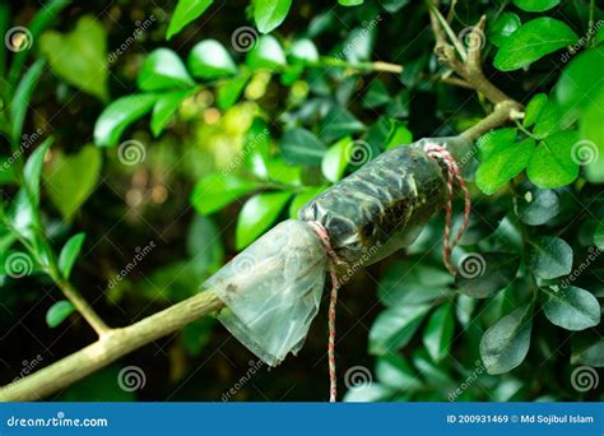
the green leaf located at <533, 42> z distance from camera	62.6 cm
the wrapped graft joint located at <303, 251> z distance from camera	61.2 cm
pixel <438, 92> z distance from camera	78.3 cm
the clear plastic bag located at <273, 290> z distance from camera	61.9 cm
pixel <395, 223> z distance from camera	63.9 cm
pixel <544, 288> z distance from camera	66.0 cm
